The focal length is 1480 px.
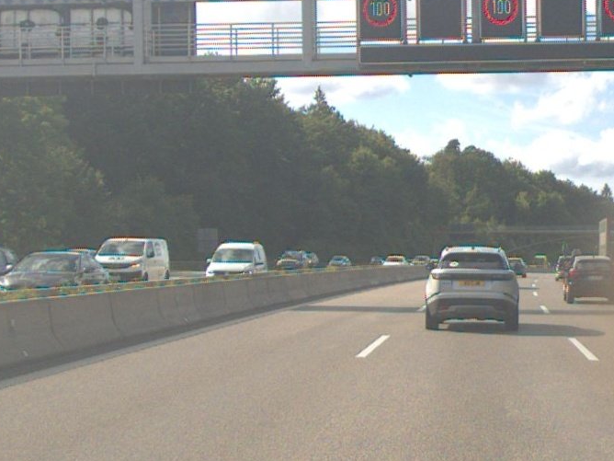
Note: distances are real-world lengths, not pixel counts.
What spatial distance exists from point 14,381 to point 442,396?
5152mm

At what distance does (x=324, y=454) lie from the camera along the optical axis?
11478 millimetres

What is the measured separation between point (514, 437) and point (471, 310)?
51.8ft

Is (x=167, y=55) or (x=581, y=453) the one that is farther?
(x=167, y=55)

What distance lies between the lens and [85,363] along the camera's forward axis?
68.5ft

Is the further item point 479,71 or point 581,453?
point 479,71

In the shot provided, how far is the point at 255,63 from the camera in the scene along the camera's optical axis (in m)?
48.3

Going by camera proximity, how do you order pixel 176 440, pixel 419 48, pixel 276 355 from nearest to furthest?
pixel 176 440 < pixel 276 355 < pixel 419 48

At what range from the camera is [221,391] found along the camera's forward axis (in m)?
16.7

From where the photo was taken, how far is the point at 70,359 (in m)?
21.4

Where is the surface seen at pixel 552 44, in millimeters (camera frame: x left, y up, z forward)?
(-7705, 5569, 46230)

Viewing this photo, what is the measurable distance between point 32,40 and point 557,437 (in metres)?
39.3

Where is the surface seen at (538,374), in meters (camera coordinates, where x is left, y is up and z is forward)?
(-2.97, -1.76, 18.95)

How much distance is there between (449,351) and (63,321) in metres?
5.93

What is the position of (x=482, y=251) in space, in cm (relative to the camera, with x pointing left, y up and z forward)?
(-337, -39, 2853)

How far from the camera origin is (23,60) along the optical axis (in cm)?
4945

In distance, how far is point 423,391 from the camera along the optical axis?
55.2 feet

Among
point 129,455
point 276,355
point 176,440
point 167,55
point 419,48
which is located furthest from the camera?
point 167,55

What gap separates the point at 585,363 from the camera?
20.8m

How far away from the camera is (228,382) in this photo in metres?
17.9

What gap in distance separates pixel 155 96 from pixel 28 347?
98.7 ft

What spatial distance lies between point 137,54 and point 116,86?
2.08 metres
